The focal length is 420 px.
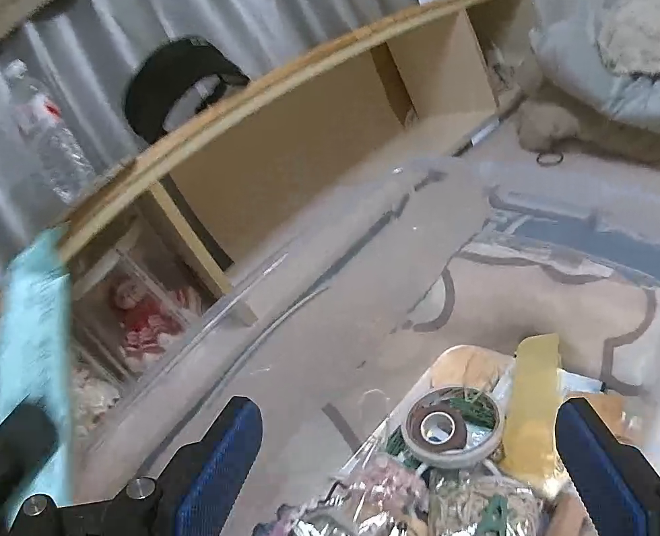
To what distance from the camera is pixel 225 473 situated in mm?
94

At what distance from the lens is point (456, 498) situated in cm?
25.5

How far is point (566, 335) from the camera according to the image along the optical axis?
0.361 metres

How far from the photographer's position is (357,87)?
0.912 meters

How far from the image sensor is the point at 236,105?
507mm

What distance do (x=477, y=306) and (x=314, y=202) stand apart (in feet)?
1.632

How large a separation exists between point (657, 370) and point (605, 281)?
0.115 m

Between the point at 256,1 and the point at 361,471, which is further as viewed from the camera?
the point at 256,1

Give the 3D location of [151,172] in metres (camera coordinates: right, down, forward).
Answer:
(-0.220, -0.116, 0.465)

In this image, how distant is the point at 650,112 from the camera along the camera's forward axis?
1.440ft

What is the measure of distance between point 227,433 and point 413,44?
96.4cm

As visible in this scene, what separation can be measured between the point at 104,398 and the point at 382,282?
0.459 meters

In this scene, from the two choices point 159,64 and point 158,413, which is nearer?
point 159,64

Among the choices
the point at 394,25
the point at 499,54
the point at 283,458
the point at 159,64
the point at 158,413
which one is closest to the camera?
the point at 283,458

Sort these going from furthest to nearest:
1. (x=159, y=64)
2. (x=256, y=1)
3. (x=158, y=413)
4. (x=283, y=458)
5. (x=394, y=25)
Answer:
(x=256, y=1) → (x=394, y=25) → (x=158, y=413) → (x=159, y=64) → (x=283, y=458)

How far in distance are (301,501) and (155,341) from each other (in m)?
0.349

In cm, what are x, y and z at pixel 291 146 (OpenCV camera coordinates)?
(-8.6, -25.1, 84.4)

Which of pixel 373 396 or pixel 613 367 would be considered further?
pixel 373 396

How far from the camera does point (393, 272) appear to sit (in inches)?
22.25

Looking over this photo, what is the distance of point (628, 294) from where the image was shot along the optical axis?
1.112ft

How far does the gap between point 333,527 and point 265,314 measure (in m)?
0.371

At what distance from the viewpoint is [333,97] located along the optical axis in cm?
88.0

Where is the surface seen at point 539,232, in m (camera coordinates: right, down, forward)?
(0.259, -0.047, 0.474)
